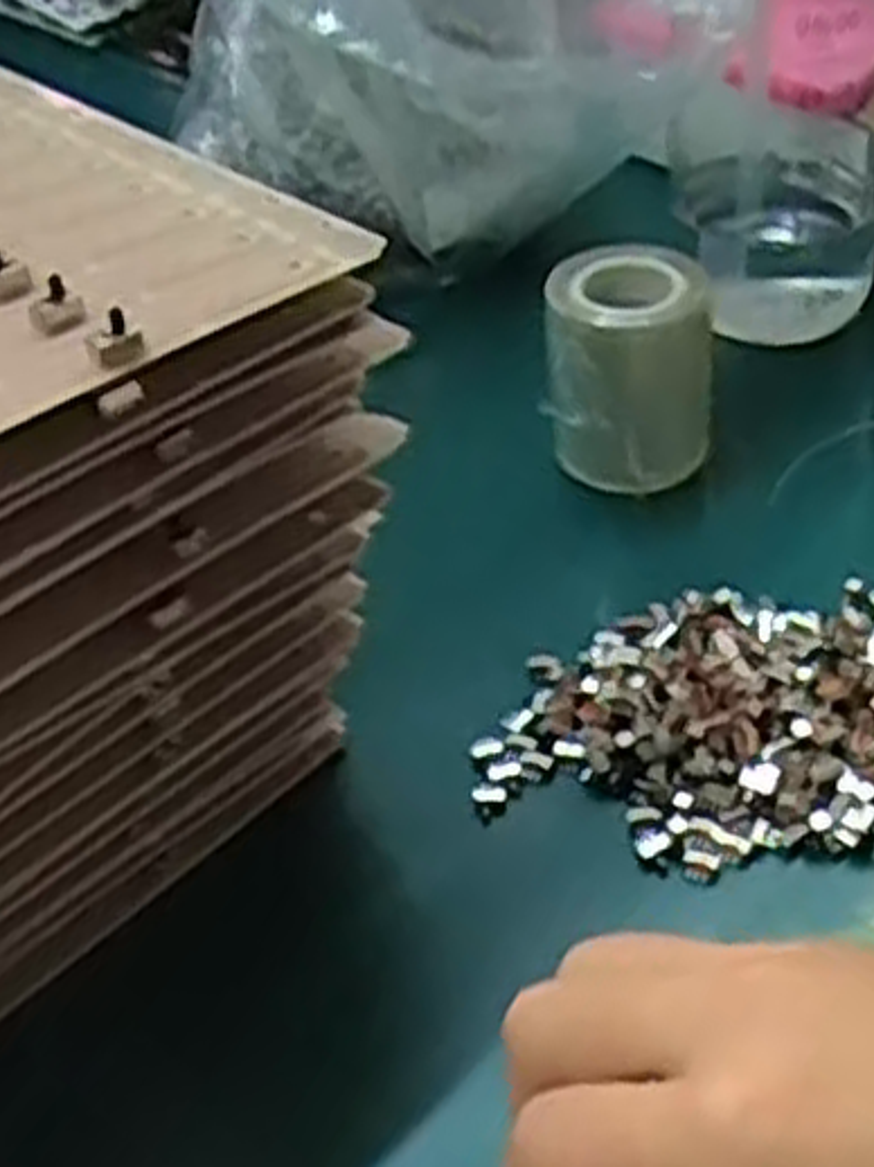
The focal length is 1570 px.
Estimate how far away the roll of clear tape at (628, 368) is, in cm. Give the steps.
Endpoints: (631, 242), (631, 496)
Real size ≈ 8.2 cm
Apparent size = 496 − 242 = 254 px
Distance from the camera = focal length × real size / apparent size = 1570 × 8.2 / 254 = 50.7 cm
